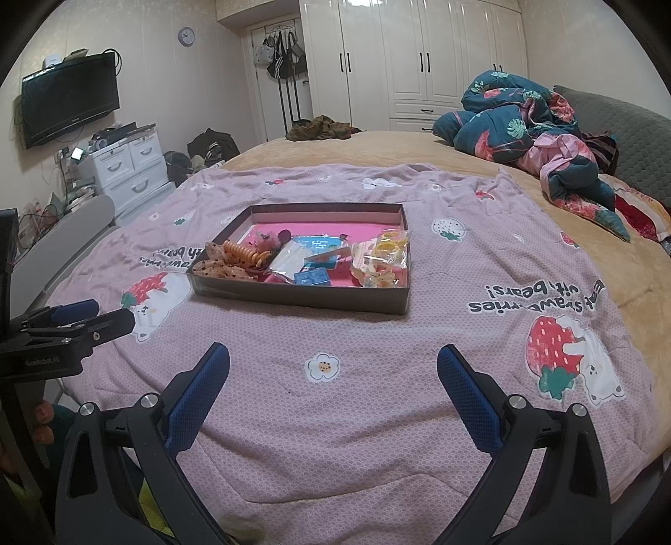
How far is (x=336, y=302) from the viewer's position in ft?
0.965

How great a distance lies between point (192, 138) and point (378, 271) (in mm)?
2550

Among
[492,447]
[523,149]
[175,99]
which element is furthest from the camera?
[175,99]

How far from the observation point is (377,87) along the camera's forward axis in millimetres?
2050

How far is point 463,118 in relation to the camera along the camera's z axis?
100.4 centimetres

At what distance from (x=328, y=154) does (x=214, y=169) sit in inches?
18.32

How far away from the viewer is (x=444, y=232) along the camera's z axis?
1.288ft

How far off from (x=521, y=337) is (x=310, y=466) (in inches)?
9.74

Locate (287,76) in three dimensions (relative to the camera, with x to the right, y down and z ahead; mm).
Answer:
(-576, -2518, 2495)

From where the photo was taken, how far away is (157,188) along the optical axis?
1.336 meters

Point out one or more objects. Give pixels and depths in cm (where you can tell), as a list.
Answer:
- bundled blue floral duvet (524, 126): 68.9 cm
- wall television (71, 99)

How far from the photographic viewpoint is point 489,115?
0.843 m

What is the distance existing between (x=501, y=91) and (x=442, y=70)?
4.929 feet

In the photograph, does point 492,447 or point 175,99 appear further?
point 175,99

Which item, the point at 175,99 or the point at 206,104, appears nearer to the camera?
the point at 175,99

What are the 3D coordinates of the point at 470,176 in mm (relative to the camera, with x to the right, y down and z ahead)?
(413, -298, 652)

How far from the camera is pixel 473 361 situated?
0.215 m

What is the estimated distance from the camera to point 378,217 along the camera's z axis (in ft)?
1.496
